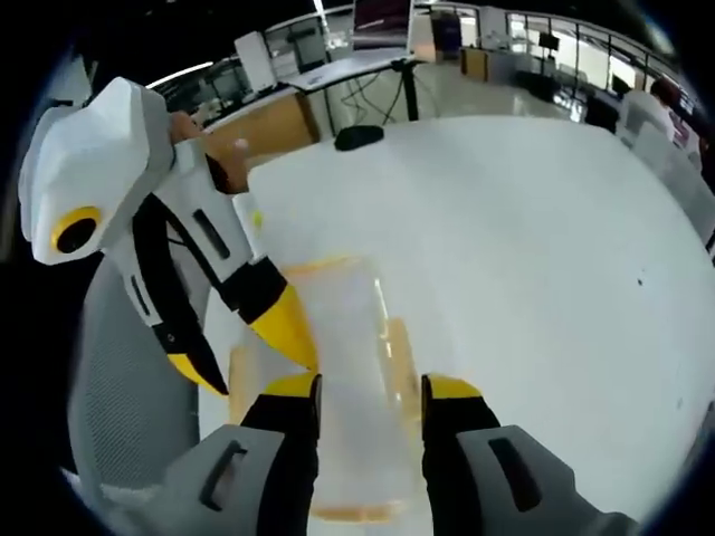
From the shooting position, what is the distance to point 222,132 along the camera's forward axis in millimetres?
1393

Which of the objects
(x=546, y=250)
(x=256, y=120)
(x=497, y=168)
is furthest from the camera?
(x=256, y=120)

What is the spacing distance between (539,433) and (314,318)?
240 mm

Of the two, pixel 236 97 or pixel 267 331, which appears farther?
pixel 236 97

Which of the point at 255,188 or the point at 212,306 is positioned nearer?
the point at 212,306

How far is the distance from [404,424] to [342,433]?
0.053 metres

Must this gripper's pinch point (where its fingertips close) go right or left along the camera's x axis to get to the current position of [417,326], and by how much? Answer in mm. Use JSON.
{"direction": "right", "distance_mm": 33}

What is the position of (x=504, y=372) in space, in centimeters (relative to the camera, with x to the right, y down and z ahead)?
(11.6, 8.5, 16.3)

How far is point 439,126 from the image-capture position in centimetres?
41.8

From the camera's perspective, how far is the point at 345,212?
307mm

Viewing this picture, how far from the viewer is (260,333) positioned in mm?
103

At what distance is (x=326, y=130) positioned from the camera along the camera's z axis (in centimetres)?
190.0

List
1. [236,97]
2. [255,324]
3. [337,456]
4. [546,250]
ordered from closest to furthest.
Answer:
[255,324] < [337,456] < [546,250] < [236,97]

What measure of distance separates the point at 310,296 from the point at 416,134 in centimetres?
37.6

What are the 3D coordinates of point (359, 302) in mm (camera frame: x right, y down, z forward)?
(-8, 30, 229)

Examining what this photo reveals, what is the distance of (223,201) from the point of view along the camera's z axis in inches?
3.23

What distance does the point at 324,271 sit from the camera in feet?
0.846

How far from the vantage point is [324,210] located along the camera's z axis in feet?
1.044

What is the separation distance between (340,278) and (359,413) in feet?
0.450

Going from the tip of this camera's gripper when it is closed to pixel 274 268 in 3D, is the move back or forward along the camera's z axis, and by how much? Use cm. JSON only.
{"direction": "back", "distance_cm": 2.3}

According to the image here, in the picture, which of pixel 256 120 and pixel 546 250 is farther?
pixel 256 120

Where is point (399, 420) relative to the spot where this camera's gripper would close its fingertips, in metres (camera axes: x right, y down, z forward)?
(0.014, 0.064, 0.034)

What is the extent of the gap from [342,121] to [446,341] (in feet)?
2.945

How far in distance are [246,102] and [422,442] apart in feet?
7.479

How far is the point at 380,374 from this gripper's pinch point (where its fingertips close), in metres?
0.067

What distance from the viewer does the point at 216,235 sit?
0.085 m

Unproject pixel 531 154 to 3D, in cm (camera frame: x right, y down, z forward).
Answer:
(30.4, -21.8, 32.2)
